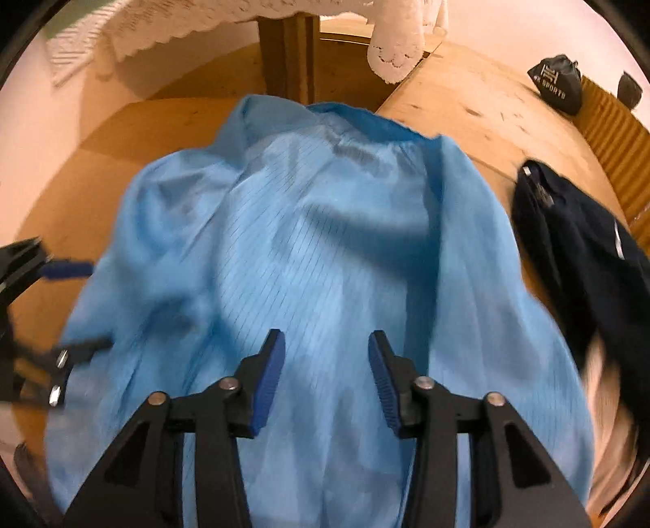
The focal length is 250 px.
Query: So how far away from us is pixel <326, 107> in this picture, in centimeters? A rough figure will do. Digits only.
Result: 24
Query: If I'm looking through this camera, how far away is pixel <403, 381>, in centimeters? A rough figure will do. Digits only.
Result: 8
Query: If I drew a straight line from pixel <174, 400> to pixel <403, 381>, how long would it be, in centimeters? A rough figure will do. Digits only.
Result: 8
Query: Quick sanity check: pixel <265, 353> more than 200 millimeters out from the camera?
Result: no
